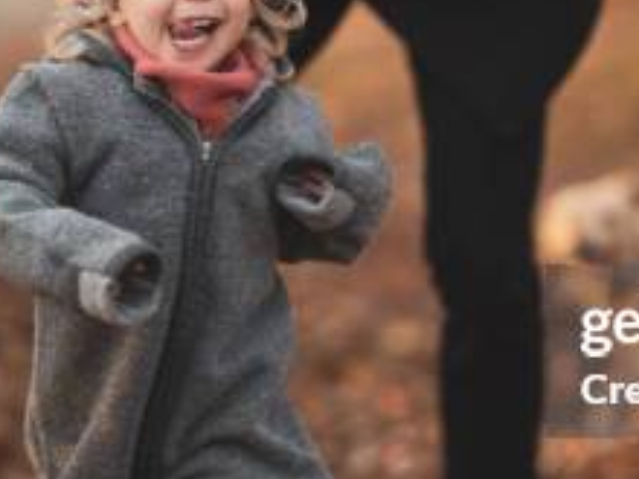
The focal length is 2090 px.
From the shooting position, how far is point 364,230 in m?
2.96

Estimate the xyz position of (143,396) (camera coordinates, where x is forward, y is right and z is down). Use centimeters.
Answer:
(288, -24, 21)

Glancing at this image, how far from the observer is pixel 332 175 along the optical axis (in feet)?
9.57

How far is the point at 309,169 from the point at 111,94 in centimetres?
30

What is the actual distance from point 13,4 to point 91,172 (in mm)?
14106

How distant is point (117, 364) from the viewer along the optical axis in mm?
2873

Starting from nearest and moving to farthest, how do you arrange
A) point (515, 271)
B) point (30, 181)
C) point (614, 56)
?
point (30, 181), point (515, 271), point (614, 56)

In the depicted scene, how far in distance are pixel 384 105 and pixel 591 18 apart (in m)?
6.75

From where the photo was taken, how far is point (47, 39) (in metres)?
2.94

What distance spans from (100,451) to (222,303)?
0.86 feet

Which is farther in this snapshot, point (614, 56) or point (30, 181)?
point (614, 56)

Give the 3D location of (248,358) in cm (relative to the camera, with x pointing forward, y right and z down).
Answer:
(294, -10, 17)

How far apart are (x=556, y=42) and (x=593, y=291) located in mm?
2440

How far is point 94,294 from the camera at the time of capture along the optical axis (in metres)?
2.56

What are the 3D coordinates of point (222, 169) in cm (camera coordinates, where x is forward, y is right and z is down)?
(290, -13, -10)

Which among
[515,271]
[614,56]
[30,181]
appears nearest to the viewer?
[30,181]

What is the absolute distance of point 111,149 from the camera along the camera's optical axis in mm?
2857

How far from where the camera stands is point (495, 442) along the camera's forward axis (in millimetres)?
4061

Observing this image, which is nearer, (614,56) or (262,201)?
(262,201)

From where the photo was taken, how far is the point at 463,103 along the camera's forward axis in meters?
3.84

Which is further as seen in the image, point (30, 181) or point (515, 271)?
point (515, 271)

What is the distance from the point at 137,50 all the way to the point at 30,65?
0.15m

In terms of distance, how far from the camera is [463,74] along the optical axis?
379cm
